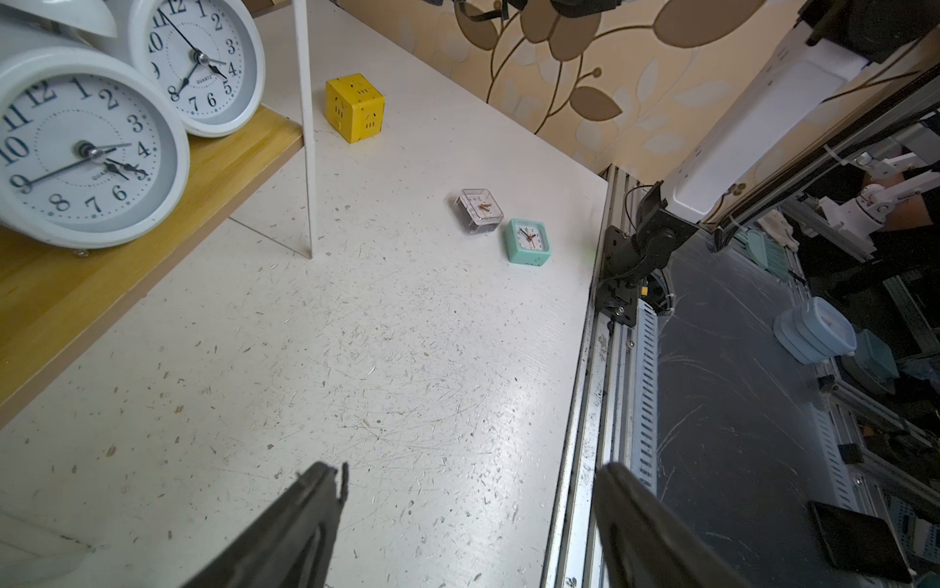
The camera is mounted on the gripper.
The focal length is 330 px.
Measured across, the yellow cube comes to 91 mm.
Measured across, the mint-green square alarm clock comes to 69 mm.
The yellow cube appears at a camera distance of 455 mm.
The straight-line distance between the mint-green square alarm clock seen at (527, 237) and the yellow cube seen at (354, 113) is 294 mm.
